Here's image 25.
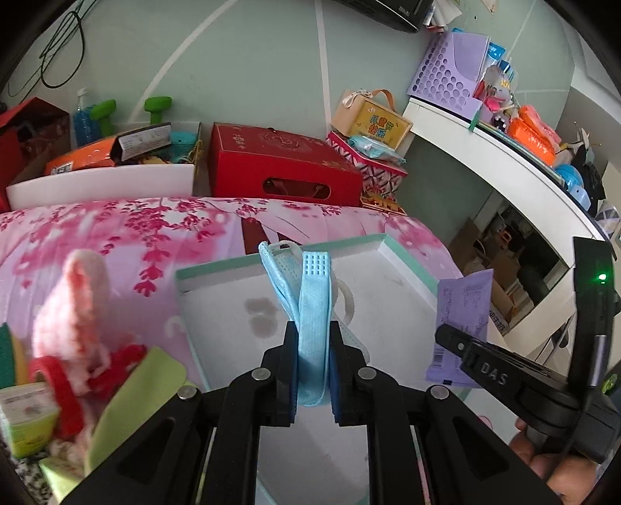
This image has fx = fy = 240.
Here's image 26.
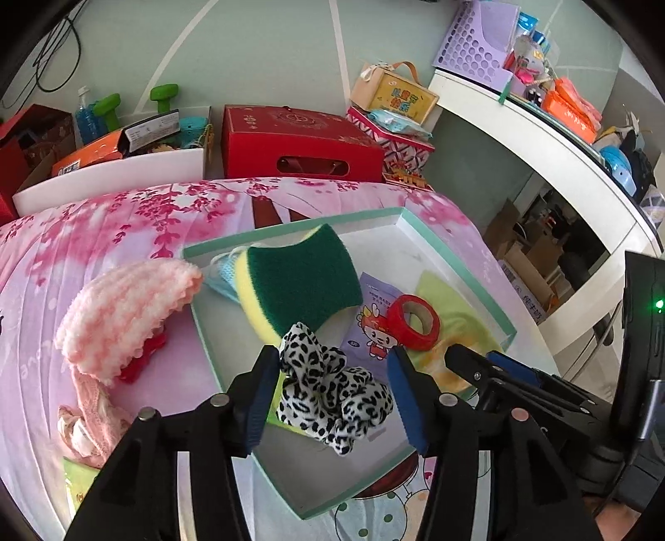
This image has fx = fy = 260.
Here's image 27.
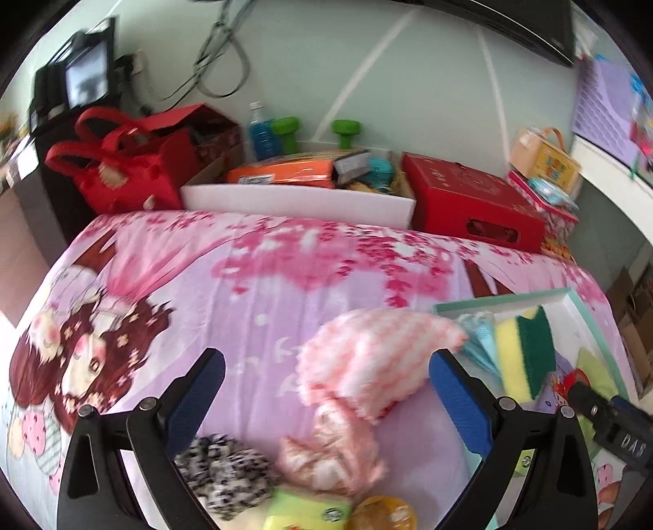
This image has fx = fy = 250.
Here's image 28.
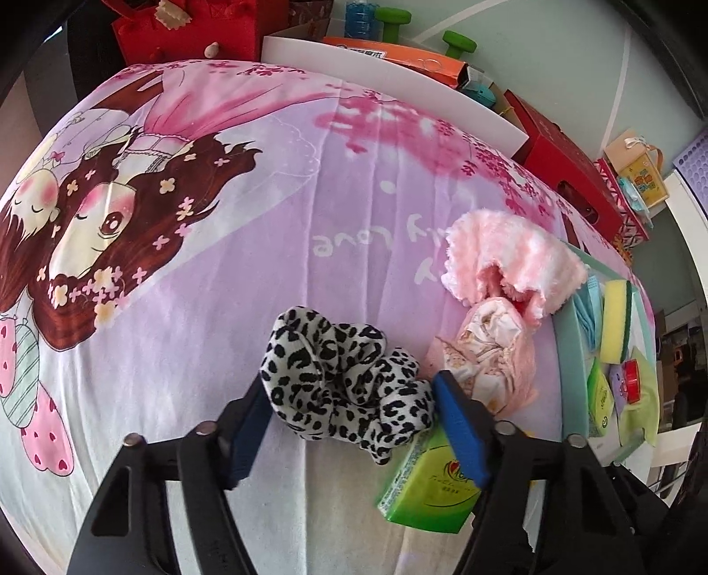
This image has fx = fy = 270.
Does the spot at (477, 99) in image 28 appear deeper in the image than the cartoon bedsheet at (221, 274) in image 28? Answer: Yes.
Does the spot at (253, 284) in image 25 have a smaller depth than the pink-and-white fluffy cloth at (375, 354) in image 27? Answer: No.
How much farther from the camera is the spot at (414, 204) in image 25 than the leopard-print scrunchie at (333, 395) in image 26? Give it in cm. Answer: 95.8 cm.
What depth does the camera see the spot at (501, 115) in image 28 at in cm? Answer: 35.5 cm.
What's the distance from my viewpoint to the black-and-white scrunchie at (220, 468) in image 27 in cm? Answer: 11.8 cm.
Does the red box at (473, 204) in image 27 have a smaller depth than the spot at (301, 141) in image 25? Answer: Yes.
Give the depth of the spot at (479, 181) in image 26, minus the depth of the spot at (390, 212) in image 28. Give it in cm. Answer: 89.2 cm.
